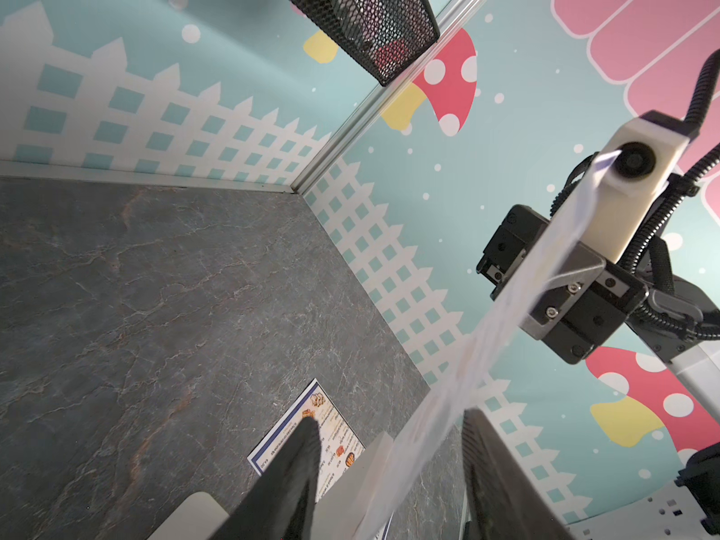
How much distance lies between point x=241, y=185 and point x=217, y=494, point to point? (Unit: cm)
Answer: 50 cm
Is point x=241, y=185 set back farther from the camera than point x=209, y=232?
Answer: Yes
Checking: how far is point x=651, y=191 from my camera right now? (Unit: cm)
Answer: 16 cm
the depth at point x=597, y=56? (Unit: cm)
Answer: 51 cm
point x=217, y=494 vs point x=450, y=281, which is further away
Answer: Point x=450, y=281
Give the depth of point x=572, y=449 relative to the camera. (Unit: cm)
Answer: 64 cm
